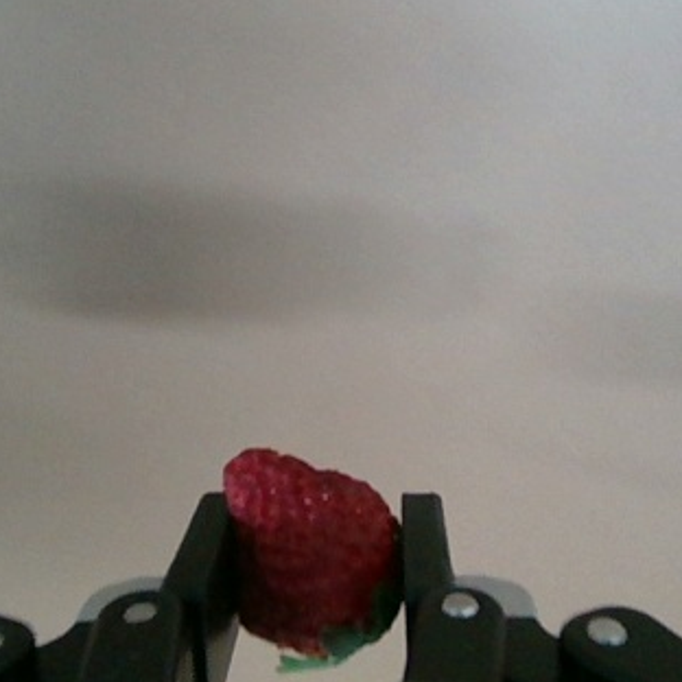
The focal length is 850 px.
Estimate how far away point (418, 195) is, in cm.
26.2
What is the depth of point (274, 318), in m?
0.278
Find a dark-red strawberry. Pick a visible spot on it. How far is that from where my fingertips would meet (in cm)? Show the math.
Where the fingertips would meet: at (321, 538), depth ≈ 16.4 cm
Dark-red strawberry: at (313, 551), depth ≈ 13.8 cm
Forward = object depth - fingertip depth = 13.8 - 16.4 = -2.6 cm
Right of the fingertips ≈ 0.0 cm
Down from the fingertips ≈ -0.7 cm
Total distance = sqrt(forward^2 + right^2 + down^2) = sqrt((-2.6)^2 + 0.0^2 + (-0.7)^2) = 2.7 cm
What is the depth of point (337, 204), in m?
0.263
